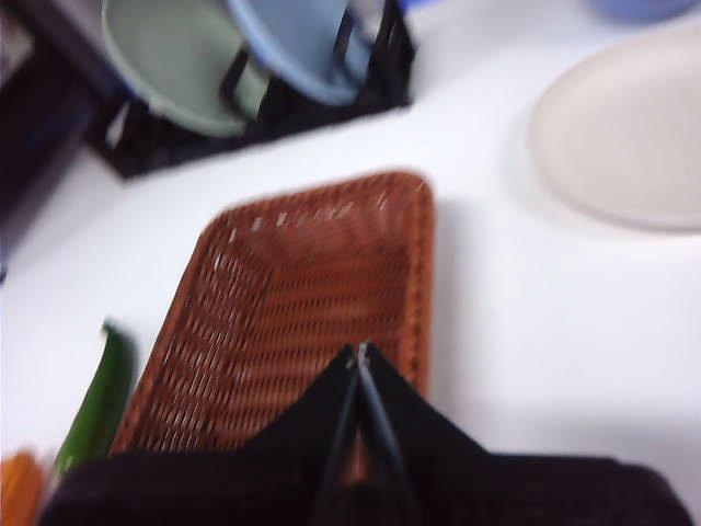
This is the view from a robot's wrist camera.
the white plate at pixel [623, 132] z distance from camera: 37 centimetres
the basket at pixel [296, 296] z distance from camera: 39 centimetres
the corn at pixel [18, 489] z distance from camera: 35 centimetres
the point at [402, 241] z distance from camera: 38 centimetres
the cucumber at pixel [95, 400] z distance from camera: 37 centimetres
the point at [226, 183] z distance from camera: 55 centimetres
